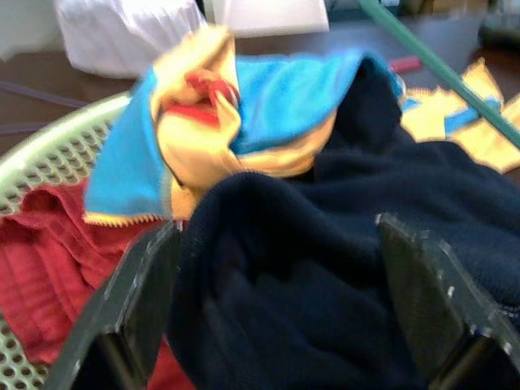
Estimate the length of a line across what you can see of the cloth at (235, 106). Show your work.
Real span ≈ 18.9 cm
Edges: (97, 163), (370, 53)
Apparent span = √((370 − 97)² + (163 − 53)²) = 294 px
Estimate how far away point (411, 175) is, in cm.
14.9
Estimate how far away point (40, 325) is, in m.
0.195
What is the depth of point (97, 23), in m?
0.470
